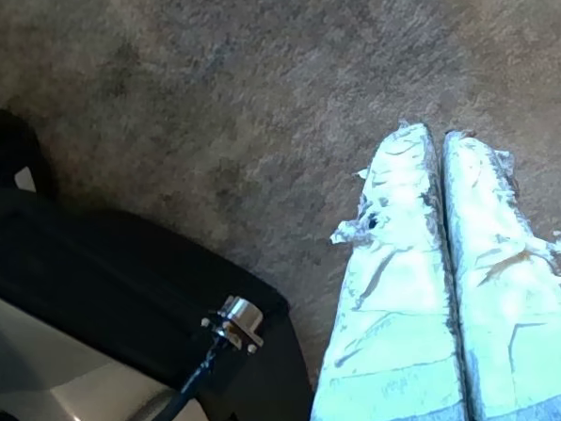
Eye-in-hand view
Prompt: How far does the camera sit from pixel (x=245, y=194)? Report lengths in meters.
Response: 0.54 meters.

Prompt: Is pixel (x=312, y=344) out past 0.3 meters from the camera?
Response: Yes.

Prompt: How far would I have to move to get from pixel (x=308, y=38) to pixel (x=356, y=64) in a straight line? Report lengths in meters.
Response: 0.04 meters.

